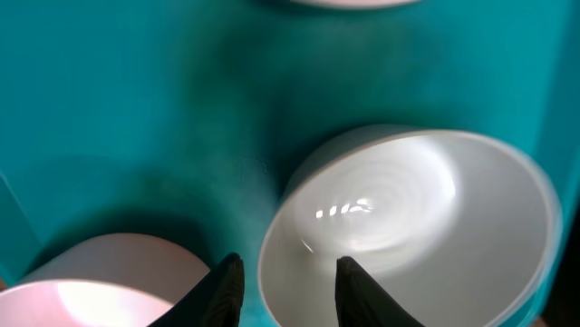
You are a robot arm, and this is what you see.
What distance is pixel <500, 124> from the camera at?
Pixel <500, 124> sits about 14.6cm away.

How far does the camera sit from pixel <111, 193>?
Its depth is about 15.3cm.

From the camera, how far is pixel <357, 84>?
It's about 13.6cm away.

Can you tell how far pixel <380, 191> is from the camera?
The depth is 15.6cm.

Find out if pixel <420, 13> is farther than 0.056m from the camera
Yes

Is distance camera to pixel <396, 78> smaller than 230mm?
Yes

